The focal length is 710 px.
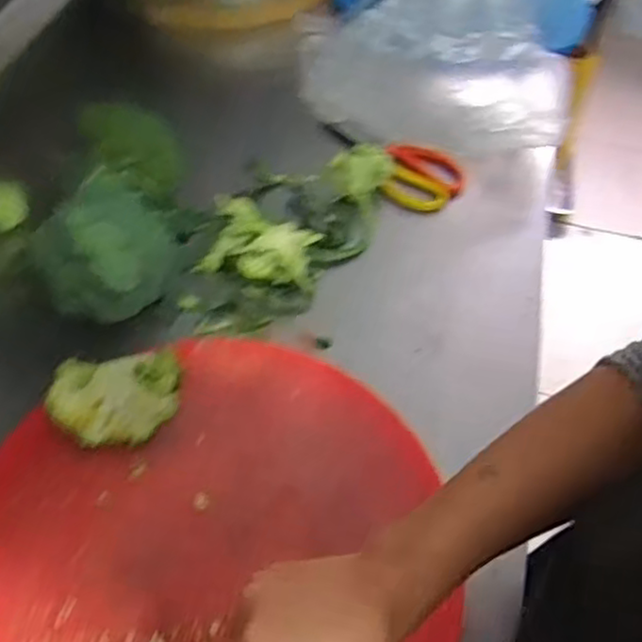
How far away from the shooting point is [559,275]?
5.743 ft

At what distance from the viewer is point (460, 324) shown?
0.73m

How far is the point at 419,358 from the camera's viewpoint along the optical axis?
70.0cm

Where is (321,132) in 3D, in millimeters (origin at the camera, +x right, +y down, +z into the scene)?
(1, -240, 900)

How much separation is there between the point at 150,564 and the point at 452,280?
1.383ft

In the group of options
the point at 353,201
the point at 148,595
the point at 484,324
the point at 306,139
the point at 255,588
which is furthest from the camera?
the point at 306,139

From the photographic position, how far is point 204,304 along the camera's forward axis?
743 millimetres

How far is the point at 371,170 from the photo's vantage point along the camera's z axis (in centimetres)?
82.0

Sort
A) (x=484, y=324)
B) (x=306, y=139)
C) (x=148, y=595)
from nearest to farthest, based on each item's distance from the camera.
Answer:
(x=148, y=595) < (x=484, y=324) < (x=306, y=139)

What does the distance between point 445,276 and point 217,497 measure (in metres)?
0.35

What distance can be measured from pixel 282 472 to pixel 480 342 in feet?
0.79

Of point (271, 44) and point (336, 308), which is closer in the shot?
point (336, 308)

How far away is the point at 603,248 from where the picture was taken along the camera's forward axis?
180.1 cm

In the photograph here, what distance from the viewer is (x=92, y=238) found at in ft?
2.12

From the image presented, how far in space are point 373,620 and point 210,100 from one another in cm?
90.9

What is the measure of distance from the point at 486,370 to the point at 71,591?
1.346ft

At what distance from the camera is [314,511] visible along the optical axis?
610mm

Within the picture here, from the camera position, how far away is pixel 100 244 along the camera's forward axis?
64.5cm

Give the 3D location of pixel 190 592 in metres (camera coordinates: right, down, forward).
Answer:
(-0.103, 0.214, 0.562)

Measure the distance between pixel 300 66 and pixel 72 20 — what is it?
12.76 inches

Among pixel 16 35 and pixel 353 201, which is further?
pixel 16 35

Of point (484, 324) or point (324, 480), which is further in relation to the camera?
point (484, 324)

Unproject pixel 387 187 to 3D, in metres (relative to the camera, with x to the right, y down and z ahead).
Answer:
(0.080, -0.160, 0.847)
